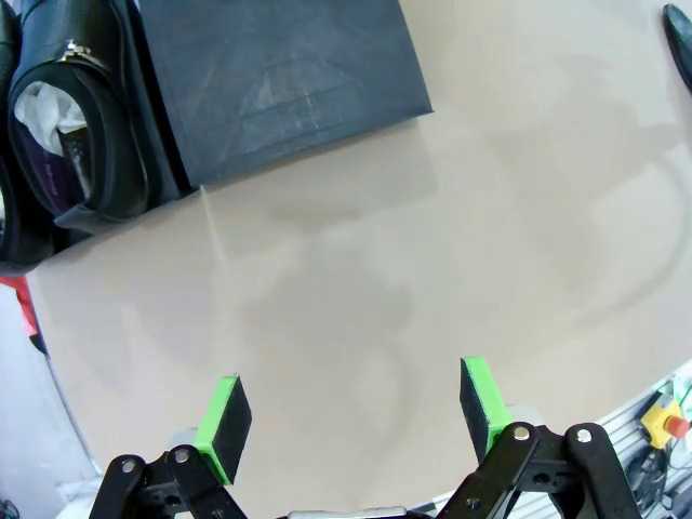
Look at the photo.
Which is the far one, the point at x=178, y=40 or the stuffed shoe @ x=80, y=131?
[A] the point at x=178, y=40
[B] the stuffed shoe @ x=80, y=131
A
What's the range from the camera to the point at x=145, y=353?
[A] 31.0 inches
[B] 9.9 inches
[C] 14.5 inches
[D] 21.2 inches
C
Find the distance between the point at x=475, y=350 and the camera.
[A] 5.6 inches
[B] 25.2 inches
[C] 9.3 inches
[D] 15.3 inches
D
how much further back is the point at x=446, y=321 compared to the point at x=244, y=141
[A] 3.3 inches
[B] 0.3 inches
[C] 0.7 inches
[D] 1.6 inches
A
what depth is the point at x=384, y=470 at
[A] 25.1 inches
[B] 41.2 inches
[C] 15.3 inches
C
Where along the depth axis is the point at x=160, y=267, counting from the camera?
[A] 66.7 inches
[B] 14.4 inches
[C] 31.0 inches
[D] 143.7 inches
B
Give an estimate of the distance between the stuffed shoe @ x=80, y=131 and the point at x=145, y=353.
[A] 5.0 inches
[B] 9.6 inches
B
